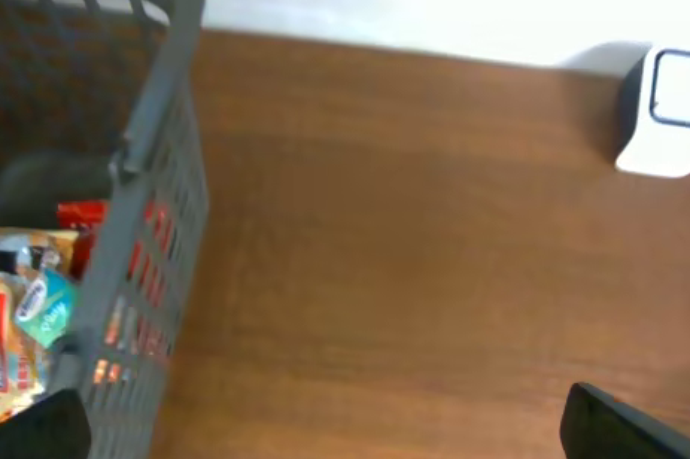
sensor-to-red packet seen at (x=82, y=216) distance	467 millimeters.
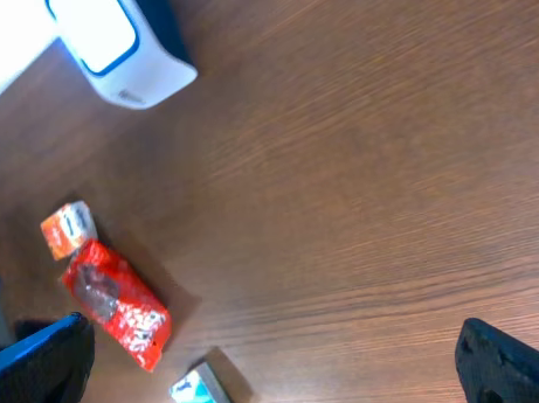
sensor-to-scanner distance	330 millimeters.
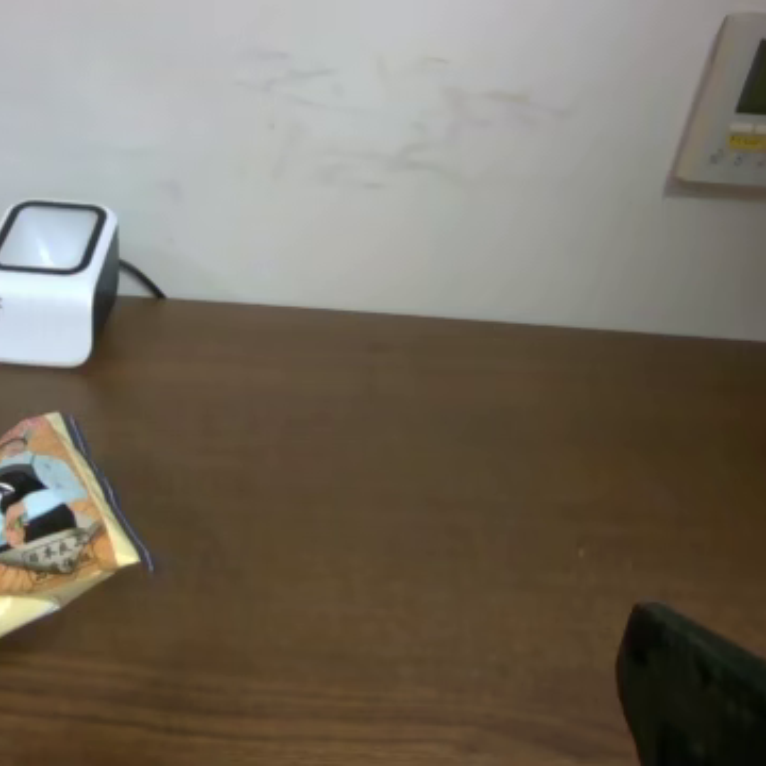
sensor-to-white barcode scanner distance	478 millimeters.
